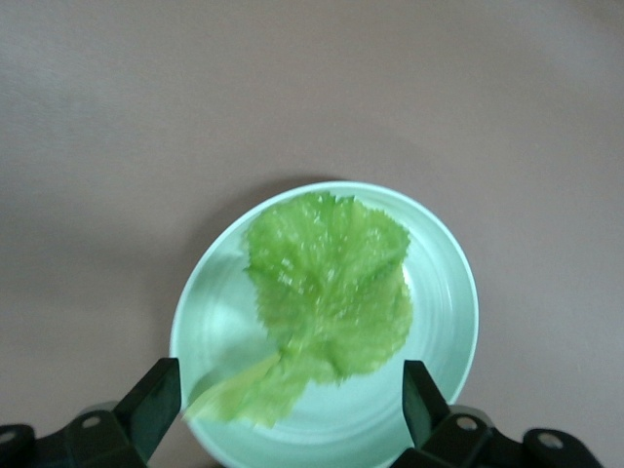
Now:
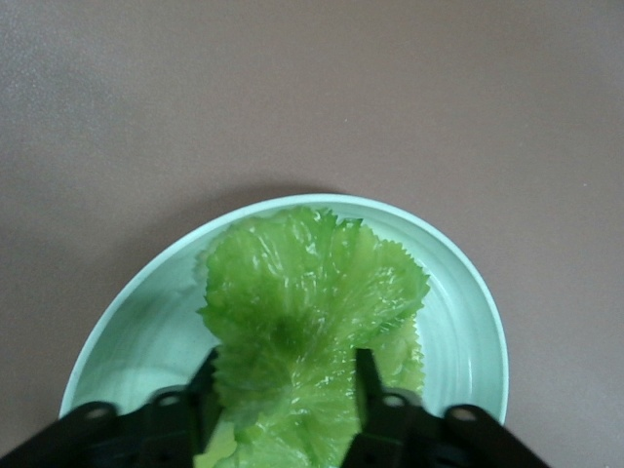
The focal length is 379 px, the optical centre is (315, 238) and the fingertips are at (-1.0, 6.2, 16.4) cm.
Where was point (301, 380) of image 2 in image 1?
[323, 314]
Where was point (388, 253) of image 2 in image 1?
[374, 218]
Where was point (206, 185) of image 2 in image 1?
[240, 185]
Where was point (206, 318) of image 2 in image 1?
[253, 276]
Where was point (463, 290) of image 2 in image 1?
[437, 240]
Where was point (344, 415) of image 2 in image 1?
[356, 338]
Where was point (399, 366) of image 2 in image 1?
[392, 299]
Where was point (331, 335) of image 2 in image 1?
[340, 281]
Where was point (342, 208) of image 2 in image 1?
[339, 190]
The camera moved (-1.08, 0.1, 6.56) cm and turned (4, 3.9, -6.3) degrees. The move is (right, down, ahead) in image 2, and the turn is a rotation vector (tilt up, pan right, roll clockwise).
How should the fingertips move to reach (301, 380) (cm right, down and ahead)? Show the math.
In image 1: (323, 314)
Lens distortion: small
With the camera's turn undone = (323, 314) rotated by (-4, -3.9, 6.3) degrees = (287, 341)
Disparity in y = 341 - 380 = -39 px
Pixels from centre = 341 - 238 = 103 px
Depth = (focal length * move down - pixels from centre * move ahead) / disparity = (379 * 0.1 - 103 * 6.56) / (-39) = (37.9 - 675.68) / (-39) = -637.78 / (-39) = 16.4 cm
Right of the camera = (x - centre x) * depth / focal length = (301 - 315) * 16.4 / 379 = -0.6 cm
Down from the camera = (y - centre y) * depth / focal length = (380 - 238) * 16.4 / 379 = 6.1 cm
From the fingertips = (right, down, depth) - fingertips = (-0.6, 6.1, 16.4) - (-1.0, 6.2, 16.4) = (0.4, -0.1, 0.0) cm
Between the fingers? yes
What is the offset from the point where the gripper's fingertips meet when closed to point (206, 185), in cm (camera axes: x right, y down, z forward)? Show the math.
In image 1: (240, 185)
Lens distortion: small
With the camera's turn undone = (240, 185) rotated by (-4, -3.9, 6.3) degrees = (218, 202)
Disparity in y = 202 - 185 = 17 px
Pixels from centre = 202 - 238 = -36 px
Depth = (focal length * move down - pixels from centre * move ahead) / disparity = (379 * 0.1 - (-36) * 6.56) / 17 = (37.9 - (-236.16)) / 17 = 274.06 / 17 = 16.1 cm
Right of the camera = (x - centre x) * depth / focal length = (206 - 315) * 16.1 / 379 = -4.6 cm
Down from the camera = (y - centre y) * depth / focal length = (185 - 238) * 16.1 / 379 = -2.3 cm
From the fingertips = (right, down, depth) - fingertips = (-4.6, -2.3, 16.1) - (-1.0, 6.2, 16.4) = (-3.6, -8.5, -0.3) cm
Between the fingers? no
